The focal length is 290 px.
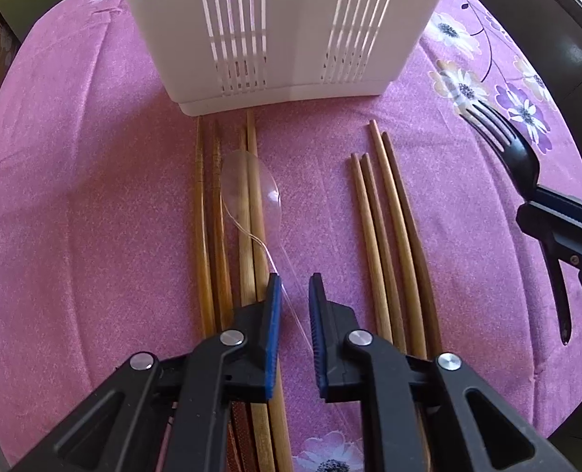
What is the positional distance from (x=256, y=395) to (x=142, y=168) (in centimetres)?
13.7

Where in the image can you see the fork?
[516,154]

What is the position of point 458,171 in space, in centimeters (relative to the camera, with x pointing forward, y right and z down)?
(15.8, 10.7, -3.9)

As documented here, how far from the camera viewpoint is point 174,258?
0.456ft

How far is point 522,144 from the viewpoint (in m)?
0.101

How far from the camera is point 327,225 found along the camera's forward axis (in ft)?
0.481

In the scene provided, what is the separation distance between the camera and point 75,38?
0.569ft

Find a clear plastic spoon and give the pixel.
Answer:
(248, 187)

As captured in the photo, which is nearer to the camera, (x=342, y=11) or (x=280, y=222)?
(x=342, y=11)

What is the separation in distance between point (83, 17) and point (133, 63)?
0.501ft

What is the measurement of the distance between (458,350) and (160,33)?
0.215 metres

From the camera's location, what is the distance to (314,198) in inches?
5.88

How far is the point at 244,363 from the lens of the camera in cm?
7.5

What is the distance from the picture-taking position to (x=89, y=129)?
152 millimetres

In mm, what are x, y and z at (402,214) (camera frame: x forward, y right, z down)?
(148, 60, -11)

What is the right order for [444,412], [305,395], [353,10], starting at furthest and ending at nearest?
1. [305,395]
2. [353,10]
3. [444,412]

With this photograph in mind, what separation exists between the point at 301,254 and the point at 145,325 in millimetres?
89

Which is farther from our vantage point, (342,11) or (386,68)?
(386,68)

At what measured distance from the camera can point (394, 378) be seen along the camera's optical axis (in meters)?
0.066
